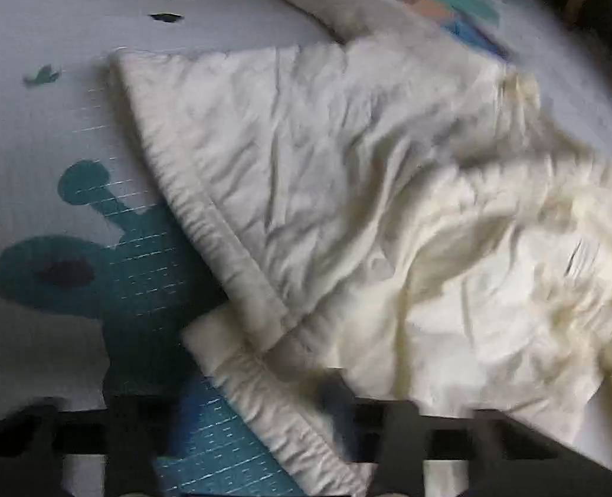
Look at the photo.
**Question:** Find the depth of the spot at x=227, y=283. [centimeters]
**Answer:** about 16.7 centimeters

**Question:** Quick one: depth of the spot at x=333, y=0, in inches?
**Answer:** about 13.2 inches

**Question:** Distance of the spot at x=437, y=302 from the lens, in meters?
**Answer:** about 0.167 meters

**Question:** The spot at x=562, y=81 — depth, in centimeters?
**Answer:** about 50.8 centimeters

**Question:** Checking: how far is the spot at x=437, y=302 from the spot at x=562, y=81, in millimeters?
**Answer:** about 525 millimeters

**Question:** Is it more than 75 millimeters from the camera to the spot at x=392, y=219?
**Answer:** yes

